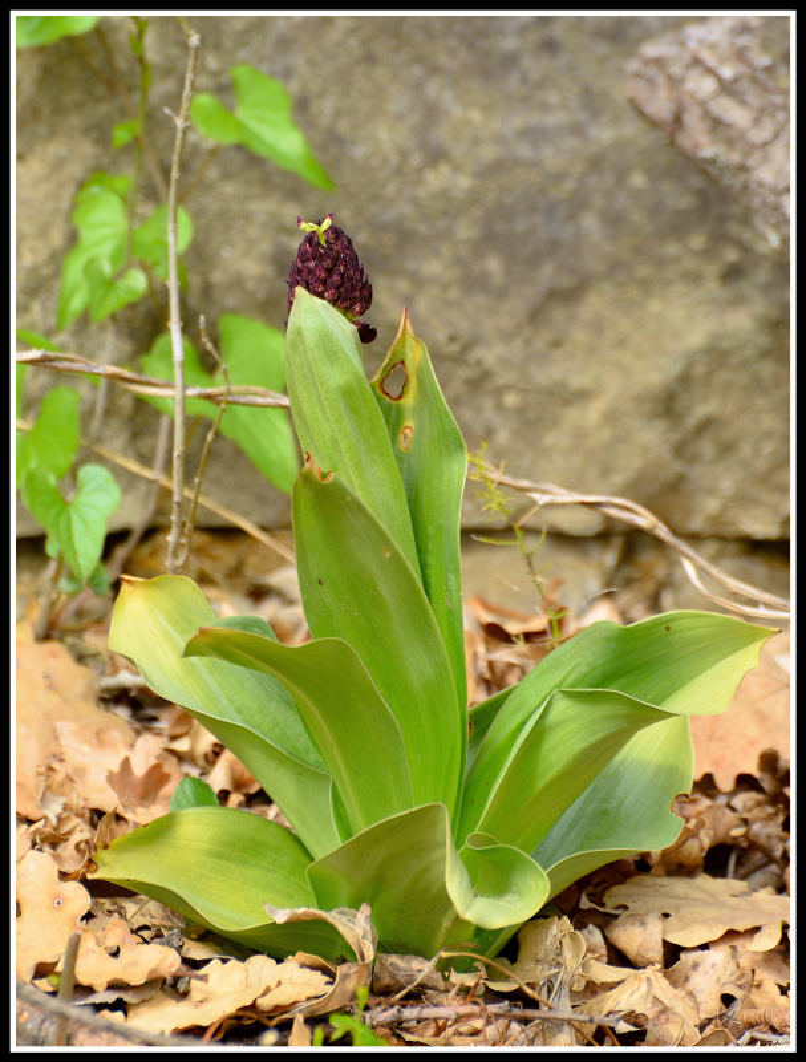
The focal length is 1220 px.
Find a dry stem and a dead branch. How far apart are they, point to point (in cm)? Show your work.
Dry stem: at (175, 311), depth ≈ 58.5 cm
Dead branch: at (152, 382), depth ≈ 58.5 cm
Difference across the image ≈ 3.6 cm
Depth difference = 58.5 - 58.5 = 0.0 cm
Distance = √(difference across the image² + depth difference²) = √(3.6² + 0.0²) = 3.6 cm
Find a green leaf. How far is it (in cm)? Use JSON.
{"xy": [428, 479], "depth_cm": 45.5}
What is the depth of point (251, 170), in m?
0.741
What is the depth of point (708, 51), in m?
0.747
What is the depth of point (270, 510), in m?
0.798
